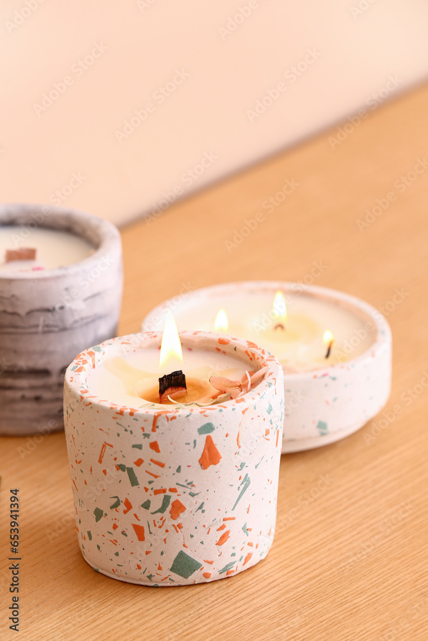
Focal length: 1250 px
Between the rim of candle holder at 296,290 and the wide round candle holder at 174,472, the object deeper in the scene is the rim of candle holder.
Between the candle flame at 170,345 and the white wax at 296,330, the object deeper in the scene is the white wax.
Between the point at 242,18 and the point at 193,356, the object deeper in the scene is the point at 242,18.
